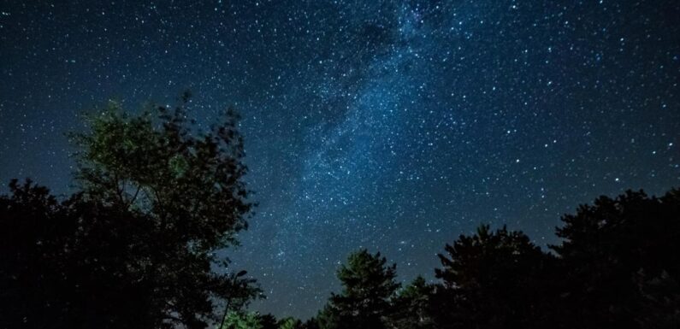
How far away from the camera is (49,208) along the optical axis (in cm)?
1432

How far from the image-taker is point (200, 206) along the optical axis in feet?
69.5

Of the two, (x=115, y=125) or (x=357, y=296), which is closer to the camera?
(x=115, y=125)

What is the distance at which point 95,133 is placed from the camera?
1981 centimetres

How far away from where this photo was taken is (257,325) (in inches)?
1823

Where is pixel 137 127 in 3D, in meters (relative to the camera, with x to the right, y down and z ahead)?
(-9.74, -1.77, 20.22)

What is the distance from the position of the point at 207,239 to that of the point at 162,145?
5.12 metres

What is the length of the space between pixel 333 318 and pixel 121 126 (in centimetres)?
2103

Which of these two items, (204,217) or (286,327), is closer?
(204,217)

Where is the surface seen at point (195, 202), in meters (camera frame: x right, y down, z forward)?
(-7.22, 1.92, 21.02)

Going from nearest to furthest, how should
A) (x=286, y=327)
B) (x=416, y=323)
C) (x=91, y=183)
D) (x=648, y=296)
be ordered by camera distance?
1. (x=648, y=296)
2. (x=91, y=183)
3. (x=416, y=323)
4. (x=286, y=327)

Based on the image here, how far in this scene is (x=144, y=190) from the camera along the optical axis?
20.4 metres

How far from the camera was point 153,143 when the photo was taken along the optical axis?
67.1ft

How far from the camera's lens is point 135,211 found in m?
19.4

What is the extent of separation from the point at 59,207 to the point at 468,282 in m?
17.0

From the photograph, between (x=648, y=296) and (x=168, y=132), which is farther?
(x=168, y=132)

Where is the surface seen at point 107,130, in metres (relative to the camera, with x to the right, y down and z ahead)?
(-10.91, -1.61, 19.75)

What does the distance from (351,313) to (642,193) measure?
69.2ft

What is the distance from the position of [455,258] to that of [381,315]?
12.8 metres

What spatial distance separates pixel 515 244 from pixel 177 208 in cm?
1703

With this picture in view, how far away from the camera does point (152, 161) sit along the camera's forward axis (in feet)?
65.9

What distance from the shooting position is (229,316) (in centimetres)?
3153

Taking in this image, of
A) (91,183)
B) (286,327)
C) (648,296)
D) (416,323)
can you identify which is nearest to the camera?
(648,296)
